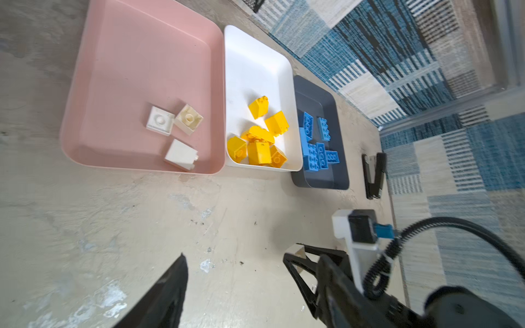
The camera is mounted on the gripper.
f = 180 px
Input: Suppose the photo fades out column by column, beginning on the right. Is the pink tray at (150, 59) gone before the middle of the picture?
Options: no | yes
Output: no
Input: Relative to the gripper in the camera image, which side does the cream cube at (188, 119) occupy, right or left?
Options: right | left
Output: left
